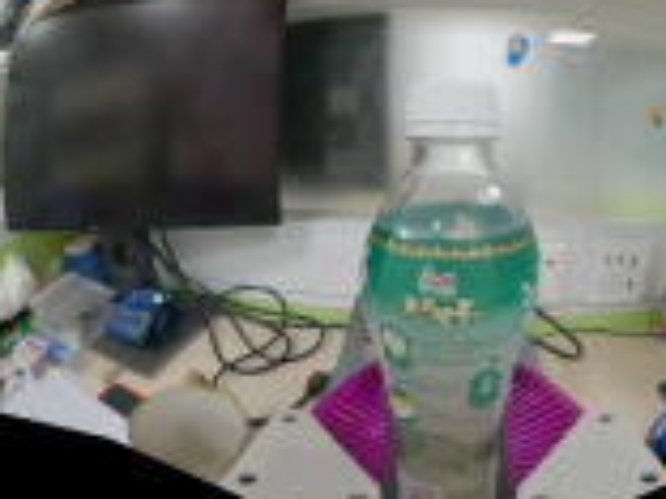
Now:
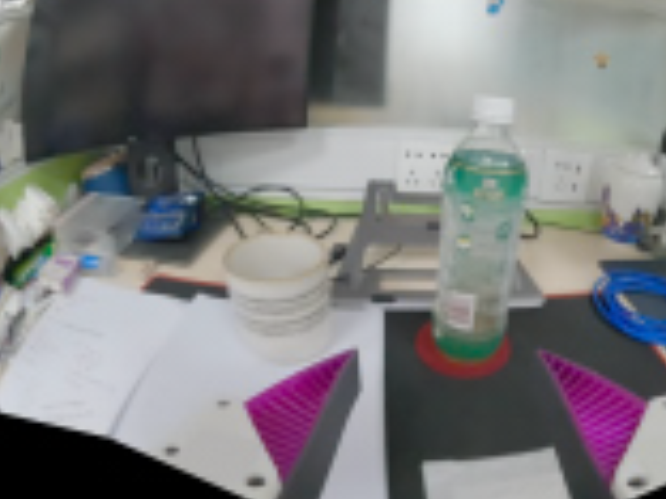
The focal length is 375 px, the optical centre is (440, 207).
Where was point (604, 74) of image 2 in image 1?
[659, 132]
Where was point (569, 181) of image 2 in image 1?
[623, 277]
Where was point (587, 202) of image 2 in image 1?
[644, 300]
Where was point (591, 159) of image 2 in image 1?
[649, 247]
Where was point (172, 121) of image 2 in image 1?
[134, 208]
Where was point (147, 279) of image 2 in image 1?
[106, 385]
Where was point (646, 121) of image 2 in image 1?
out of view
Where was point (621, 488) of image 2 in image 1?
on the gripper
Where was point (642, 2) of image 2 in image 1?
out of view
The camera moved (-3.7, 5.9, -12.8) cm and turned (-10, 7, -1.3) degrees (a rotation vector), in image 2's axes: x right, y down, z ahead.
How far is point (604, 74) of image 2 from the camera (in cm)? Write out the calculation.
Match in image 1: (659, 132)
Lens distortion: too large to triangulate
Estimated depth ≈ 56.6 cm
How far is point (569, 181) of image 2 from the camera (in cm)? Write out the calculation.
Match in image 1: (623, 277)
Lens distortion: too large to triangulate
Estimated depth ≈ 58.8 cm
